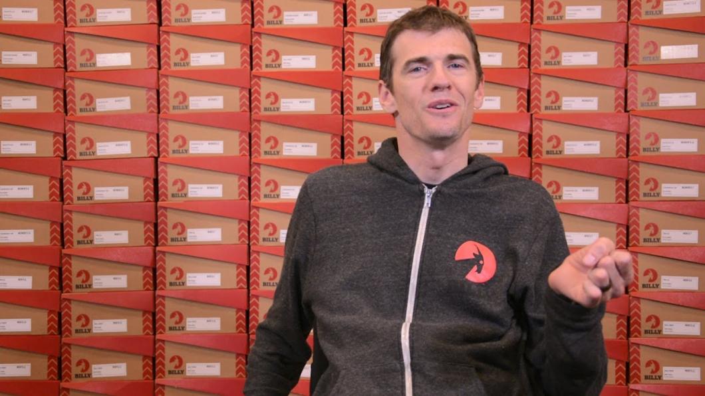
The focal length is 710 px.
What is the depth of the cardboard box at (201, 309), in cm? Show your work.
Edge pixels: (155, 311), (246, 311)
Real size ≈ 27.7 cm
Apparent size = 246 - 155 = 91 px
Depth = focal length · real size / apparent size = 710 · 27.7 / 91 = 216.1 cm
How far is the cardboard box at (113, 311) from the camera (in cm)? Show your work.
Edge pixels: (61, 315), (154, 312)
Real size ≈ 28.5 cm
Apparent size = √((154 - 61)² + (315 - 312)²) = 93 px
Depth = focal length · real size / apparent size = 710 · 28.5 / 93 = 217.6 cm
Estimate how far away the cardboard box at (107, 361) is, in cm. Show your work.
Edge pixels: (61, 359), (153, 357)
Real size ≈ 28.1 cm
Apparent size = √((153 - 61)² + (359 - 357)²) = 92 px
Depth = focal length · real size / apparent size = 710 · 28.1 / 92 = 216.9 cm
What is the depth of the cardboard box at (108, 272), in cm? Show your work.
Edge pixels: (62, 271), (154, 268)
Real size ≈ 28.5 cm
Apparent size = √((154 - 62)² + (271 - 268)²) = 92 px
Depth = focal length · real size / apparent size = 710 · 28.5 / 92 = 219.9 cm
